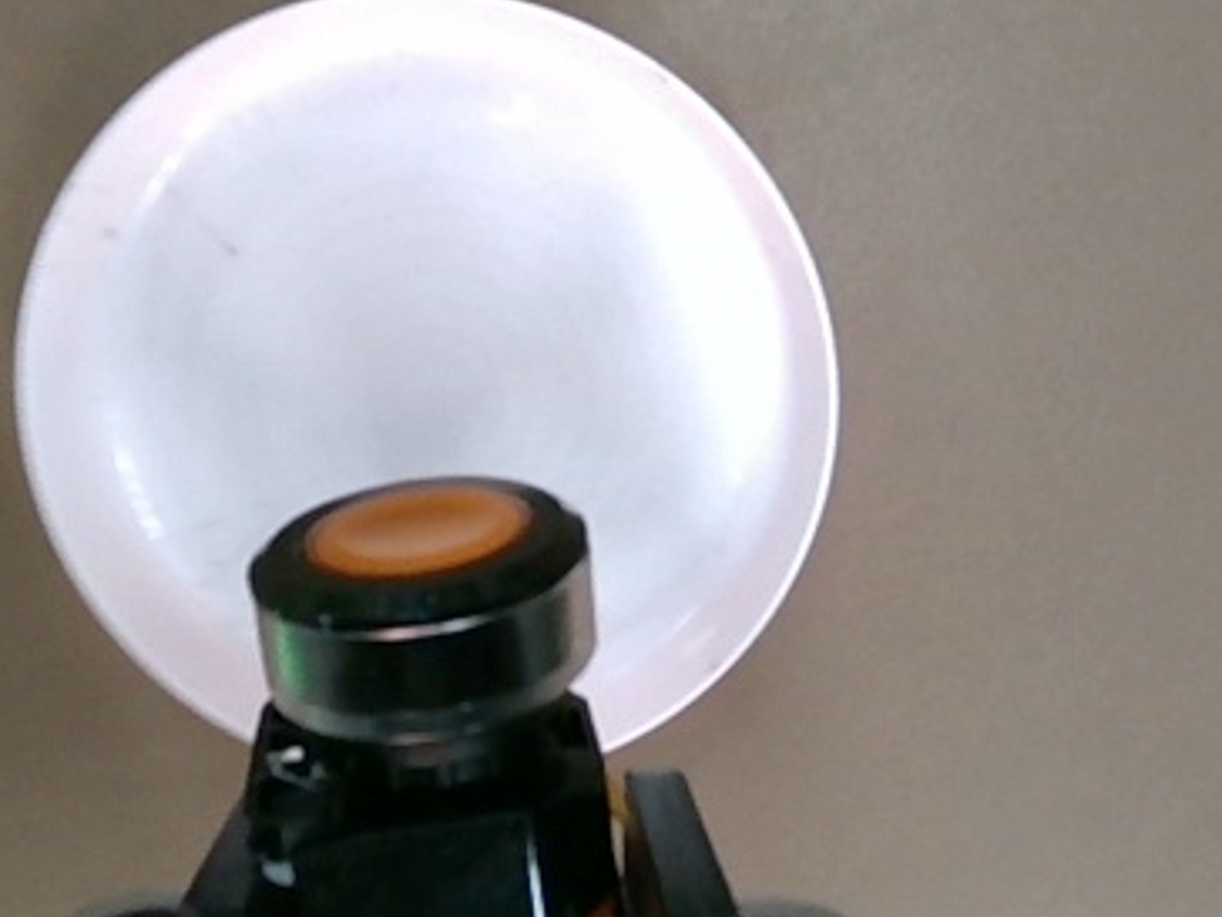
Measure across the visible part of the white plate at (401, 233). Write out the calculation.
Physical size ~ 18.2 cm
Opposite edges: (18, 352), (833, 374)
Apparent size = sqrt((833 - 18)**2 + (374 - 352)**2) = 815 px
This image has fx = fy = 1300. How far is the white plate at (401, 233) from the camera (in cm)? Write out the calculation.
Depth = focal length * physical size / apparent size = 1300 * 18.2 / 815 = 29.0 cm
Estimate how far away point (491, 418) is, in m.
0.299
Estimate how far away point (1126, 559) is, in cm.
30.7
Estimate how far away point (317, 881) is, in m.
0.126
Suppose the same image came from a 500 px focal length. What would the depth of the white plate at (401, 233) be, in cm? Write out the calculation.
Depth = focal length * physical size / apparent size = 500 * 18.2 / 815 = 11.2 cm
